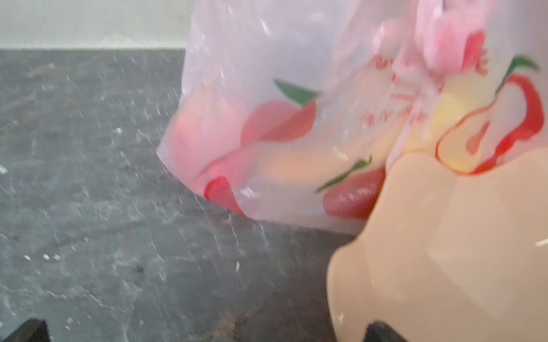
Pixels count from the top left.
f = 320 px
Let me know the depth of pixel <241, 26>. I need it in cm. 16.2 centimeters
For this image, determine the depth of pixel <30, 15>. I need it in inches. 14.7 inches
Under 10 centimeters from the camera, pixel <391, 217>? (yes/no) no
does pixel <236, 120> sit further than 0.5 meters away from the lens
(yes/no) no
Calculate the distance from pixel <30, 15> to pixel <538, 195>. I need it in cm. 55.2 centimeters
